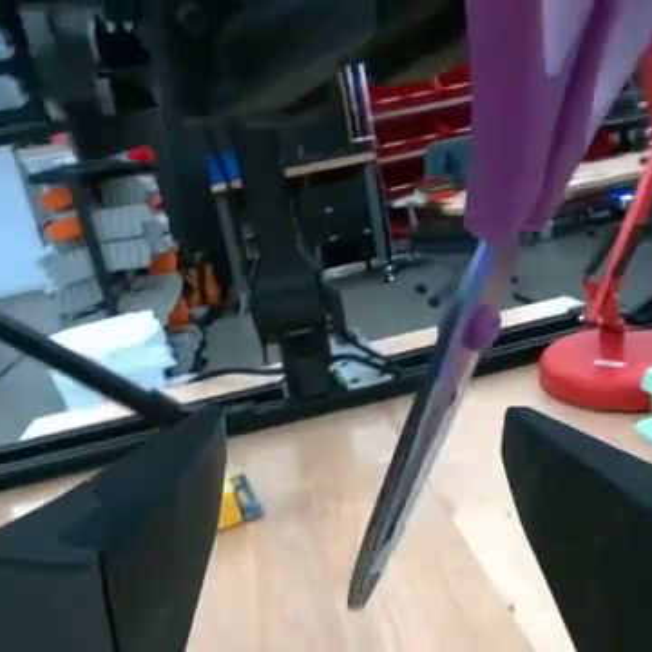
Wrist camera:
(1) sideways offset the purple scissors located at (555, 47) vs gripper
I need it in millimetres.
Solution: That's 24mm to the right.
